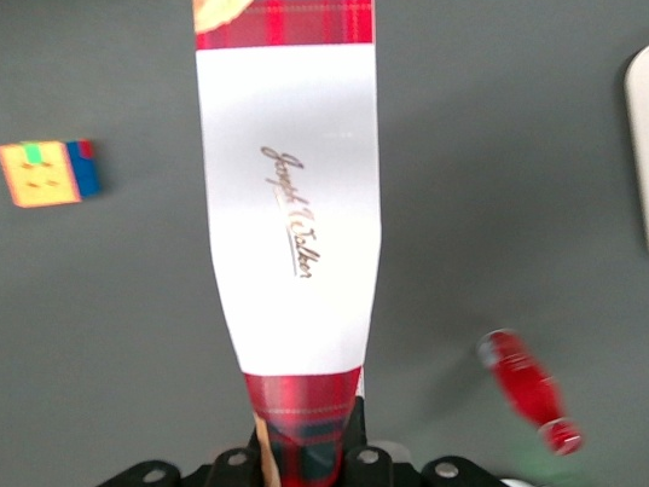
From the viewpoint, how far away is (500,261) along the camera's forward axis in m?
0.570

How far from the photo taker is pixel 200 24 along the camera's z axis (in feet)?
0.348

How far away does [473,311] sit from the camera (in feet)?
1.922

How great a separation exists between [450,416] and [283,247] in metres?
0.600

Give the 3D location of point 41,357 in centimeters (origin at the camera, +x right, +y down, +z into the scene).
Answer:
(-33.6, 13.6, 56.4)

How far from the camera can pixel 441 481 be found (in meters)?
0.100

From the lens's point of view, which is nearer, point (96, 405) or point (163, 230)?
point (163, 230)

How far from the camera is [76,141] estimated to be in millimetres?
472

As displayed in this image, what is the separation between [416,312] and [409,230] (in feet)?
0.353

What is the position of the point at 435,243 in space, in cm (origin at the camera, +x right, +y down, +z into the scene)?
(13.4, 0.0, 55.8)

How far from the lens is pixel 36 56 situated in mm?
477

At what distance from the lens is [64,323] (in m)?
0.553

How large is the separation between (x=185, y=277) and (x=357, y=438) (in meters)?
0.457

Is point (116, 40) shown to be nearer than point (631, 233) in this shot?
Yes

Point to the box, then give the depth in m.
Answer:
(293, 208), 0.109 m

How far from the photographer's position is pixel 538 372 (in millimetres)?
505

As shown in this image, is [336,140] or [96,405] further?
[96,405]

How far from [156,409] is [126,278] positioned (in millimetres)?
178
